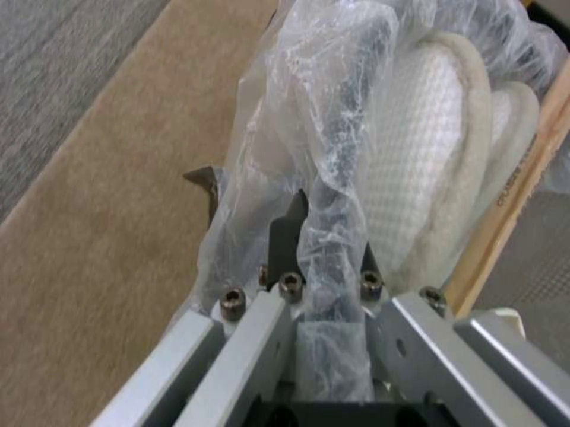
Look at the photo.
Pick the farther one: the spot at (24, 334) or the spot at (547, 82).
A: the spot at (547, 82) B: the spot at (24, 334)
B
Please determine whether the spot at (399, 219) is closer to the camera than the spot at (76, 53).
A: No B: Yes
B
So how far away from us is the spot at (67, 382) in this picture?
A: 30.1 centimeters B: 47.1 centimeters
A
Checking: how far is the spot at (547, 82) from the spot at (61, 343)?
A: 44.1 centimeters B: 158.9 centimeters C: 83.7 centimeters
A
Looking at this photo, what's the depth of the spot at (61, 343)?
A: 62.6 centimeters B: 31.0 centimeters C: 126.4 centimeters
B
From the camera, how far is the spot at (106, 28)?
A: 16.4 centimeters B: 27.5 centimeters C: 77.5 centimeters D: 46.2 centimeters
D
